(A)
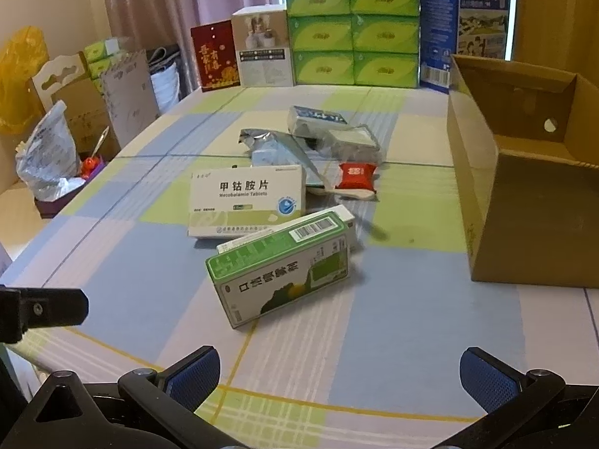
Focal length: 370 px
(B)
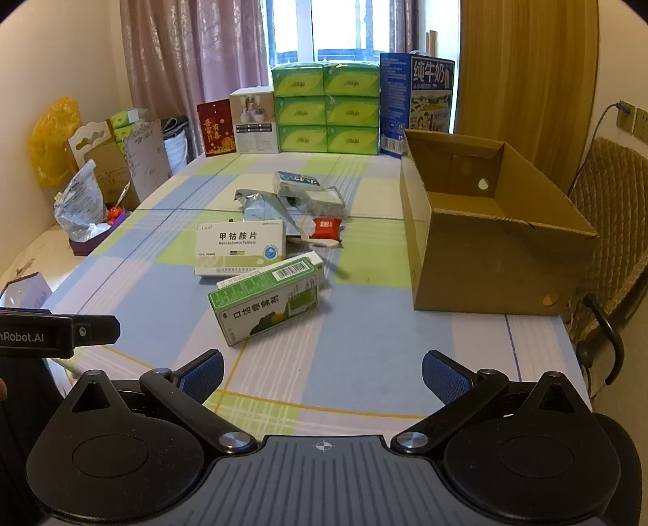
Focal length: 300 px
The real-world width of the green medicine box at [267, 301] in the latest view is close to 6 cm.
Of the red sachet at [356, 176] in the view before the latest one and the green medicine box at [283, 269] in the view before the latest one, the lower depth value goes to the green medicine box.
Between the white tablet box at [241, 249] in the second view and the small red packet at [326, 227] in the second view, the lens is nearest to the white tablet box.
